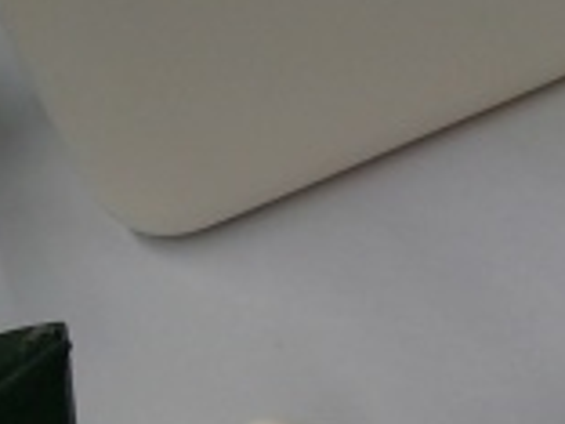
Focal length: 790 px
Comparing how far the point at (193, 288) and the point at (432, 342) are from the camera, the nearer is the point at (432, 342).
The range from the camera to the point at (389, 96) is 28.6 cm.
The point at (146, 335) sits 26.8 cm from the camera.
